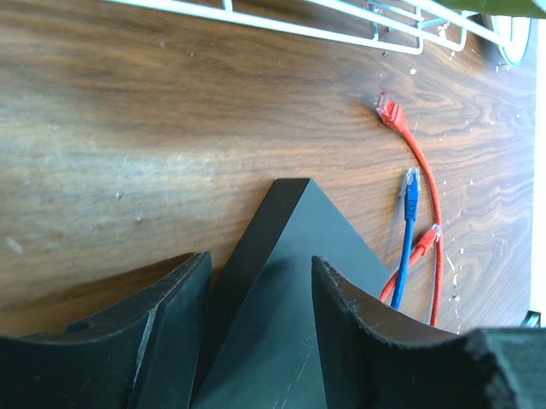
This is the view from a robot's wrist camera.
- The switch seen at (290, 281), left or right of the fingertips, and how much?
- Laterally, the switch seen at (290, 281) lies away from the gripper tips by 0.014 m to the right.
